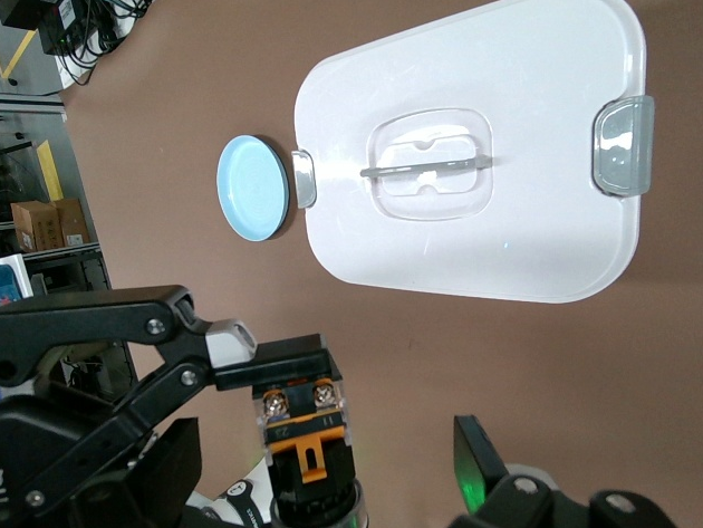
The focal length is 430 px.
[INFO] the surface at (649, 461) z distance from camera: 46.6 cm.
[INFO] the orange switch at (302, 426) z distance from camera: 13.3 cm.
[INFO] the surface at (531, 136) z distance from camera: 33.0 cm.
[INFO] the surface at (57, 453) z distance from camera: 13.7 cm.
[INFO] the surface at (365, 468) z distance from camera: 76.4 cm.
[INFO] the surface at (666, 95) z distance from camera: 39.1 cm.
